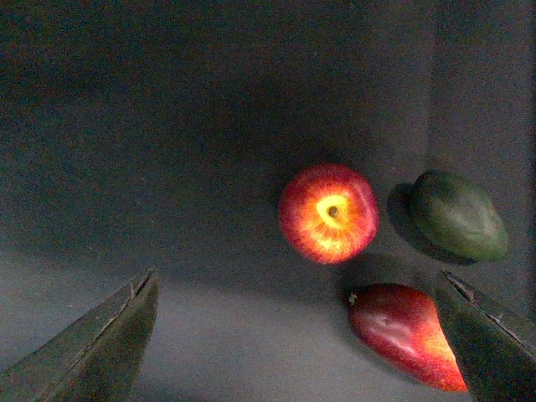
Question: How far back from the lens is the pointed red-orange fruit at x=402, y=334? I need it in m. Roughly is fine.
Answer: 0.25 meters

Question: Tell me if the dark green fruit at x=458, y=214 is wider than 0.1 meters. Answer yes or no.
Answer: no

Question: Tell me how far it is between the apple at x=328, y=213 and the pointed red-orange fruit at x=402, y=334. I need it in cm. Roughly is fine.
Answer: 10 centimeters

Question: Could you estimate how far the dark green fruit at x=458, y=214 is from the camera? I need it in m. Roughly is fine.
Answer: 0.28 meters

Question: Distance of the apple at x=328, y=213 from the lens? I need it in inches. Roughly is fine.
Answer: 10 inches

